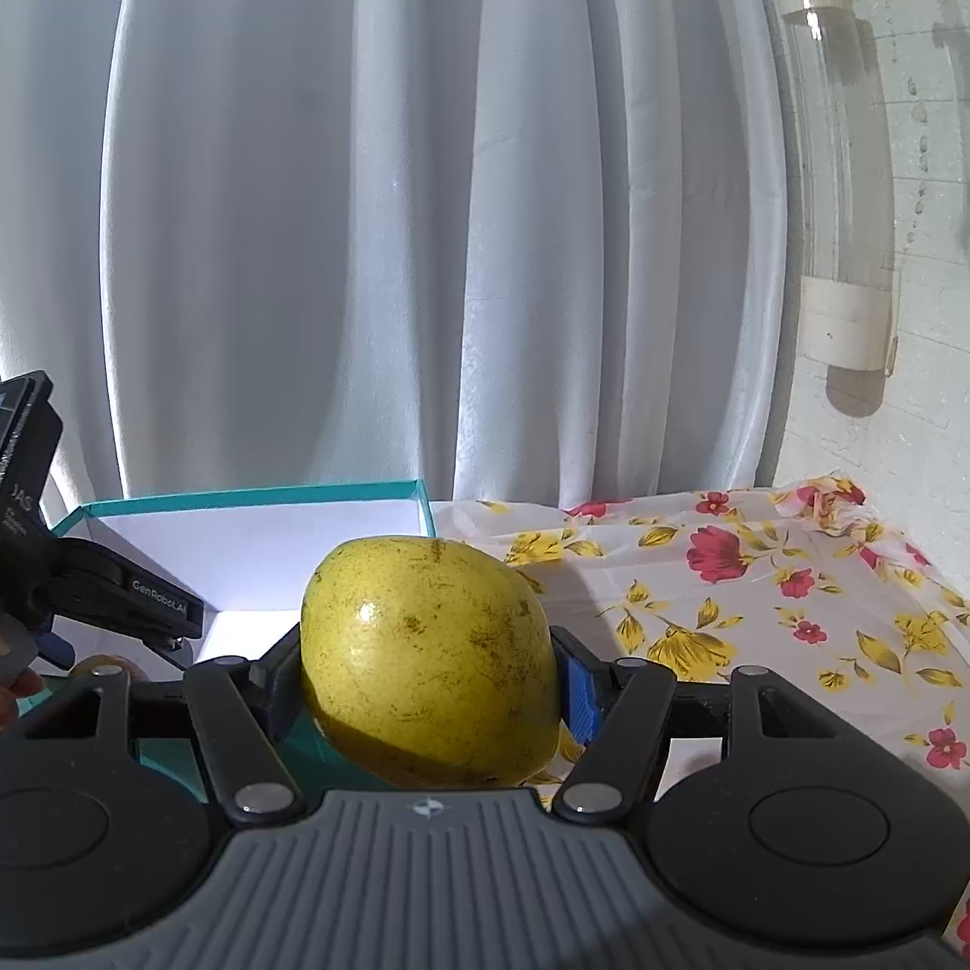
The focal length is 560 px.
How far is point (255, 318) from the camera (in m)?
0.477
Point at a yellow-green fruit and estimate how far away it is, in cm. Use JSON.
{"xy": [427, 654], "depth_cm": 10.0}
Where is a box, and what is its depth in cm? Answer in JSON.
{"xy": [244, 551], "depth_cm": 42.1}
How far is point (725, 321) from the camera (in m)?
0.558
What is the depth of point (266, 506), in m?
0.406
